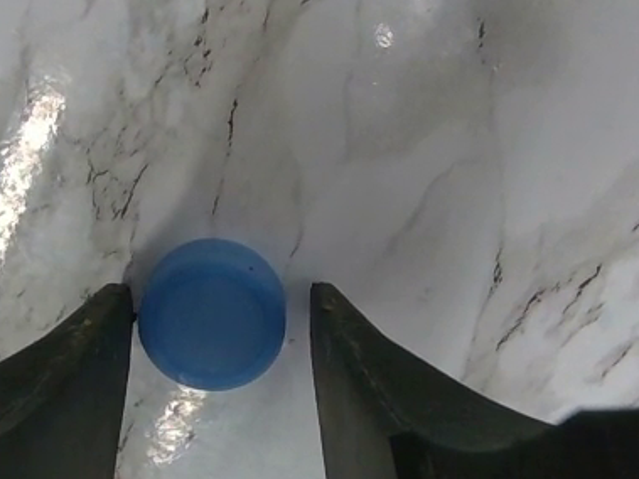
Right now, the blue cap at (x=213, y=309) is 0.4 inches from the gripper tips.
